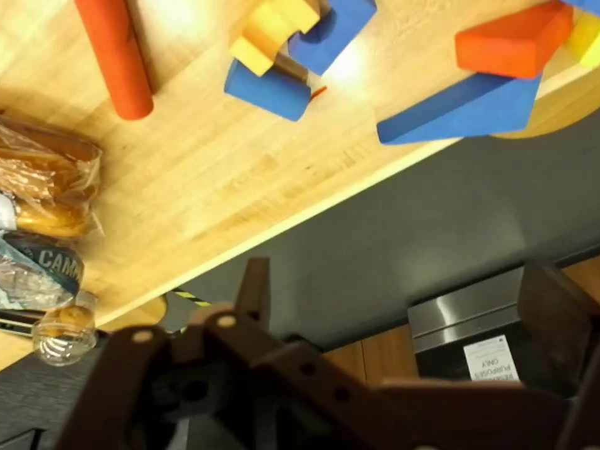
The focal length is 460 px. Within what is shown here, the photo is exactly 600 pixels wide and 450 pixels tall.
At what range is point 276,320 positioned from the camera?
9.380 ft

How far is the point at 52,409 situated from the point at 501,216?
3.400 meters

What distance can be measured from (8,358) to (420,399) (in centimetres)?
103.6

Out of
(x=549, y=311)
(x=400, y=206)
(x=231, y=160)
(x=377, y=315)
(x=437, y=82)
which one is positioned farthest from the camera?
(x=377, y=315)

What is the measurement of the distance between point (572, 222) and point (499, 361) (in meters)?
0.755

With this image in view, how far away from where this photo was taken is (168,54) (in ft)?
1.422

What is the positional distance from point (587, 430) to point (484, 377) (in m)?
2.418

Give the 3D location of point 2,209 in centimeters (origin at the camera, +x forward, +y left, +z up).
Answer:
(46.0, 29.3, 1.6)

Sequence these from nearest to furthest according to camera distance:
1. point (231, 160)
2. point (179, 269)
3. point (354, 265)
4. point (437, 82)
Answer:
point (437, 82), point (231, 160), point (179, 269), point (354, 265)

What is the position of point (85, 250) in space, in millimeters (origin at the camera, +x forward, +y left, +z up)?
(658, 303, -37)

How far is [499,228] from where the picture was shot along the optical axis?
7.098 ft

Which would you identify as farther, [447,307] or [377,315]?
[377,315]

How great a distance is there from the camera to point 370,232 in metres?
2.183

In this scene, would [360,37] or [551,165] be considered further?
[551,165]

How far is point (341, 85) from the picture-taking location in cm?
46.2

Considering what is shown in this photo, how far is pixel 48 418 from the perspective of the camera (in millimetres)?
3602

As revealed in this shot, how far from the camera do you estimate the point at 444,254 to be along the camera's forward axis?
2320mm

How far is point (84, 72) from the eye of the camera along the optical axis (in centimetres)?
44.6

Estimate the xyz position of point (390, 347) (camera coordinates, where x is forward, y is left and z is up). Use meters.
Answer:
(2.771, -0.553, -0.747)

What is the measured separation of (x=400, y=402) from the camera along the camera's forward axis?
87 mm

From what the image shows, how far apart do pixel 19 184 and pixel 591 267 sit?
2.469 m

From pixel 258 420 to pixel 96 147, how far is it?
1.550 feet

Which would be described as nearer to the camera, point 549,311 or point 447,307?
point 549,311
